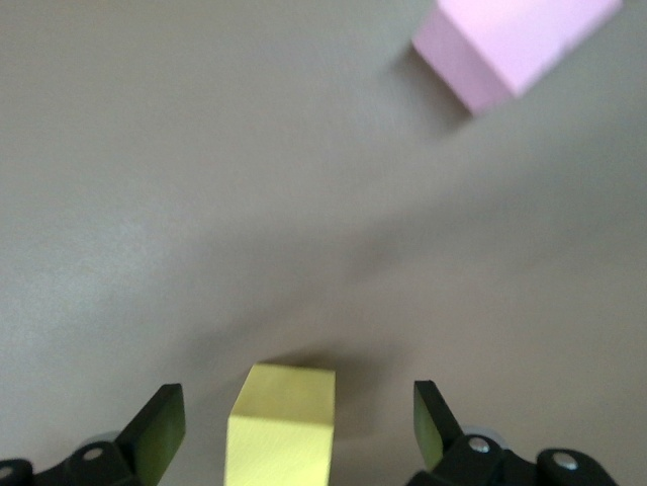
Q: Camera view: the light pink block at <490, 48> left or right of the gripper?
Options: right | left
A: right
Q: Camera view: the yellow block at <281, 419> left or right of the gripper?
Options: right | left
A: left
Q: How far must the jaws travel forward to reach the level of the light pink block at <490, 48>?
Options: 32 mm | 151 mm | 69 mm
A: 32 mm
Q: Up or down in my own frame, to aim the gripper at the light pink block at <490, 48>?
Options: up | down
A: up
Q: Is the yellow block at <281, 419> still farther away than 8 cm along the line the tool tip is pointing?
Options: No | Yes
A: No
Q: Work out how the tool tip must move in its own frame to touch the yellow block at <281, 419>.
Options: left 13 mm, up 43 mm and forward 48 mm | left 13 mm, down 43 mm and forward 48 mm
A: left 13 mm, down 43 mm and forward 48 mm
